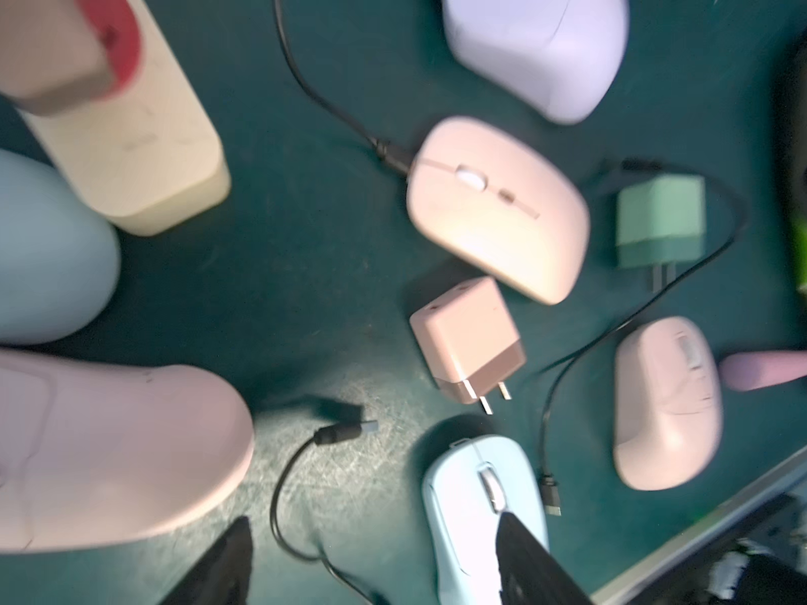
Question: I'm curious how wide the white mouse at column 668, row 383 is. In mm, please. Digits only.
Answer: 63

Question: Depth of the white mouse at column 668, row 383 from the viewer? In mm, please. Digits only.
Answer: 203

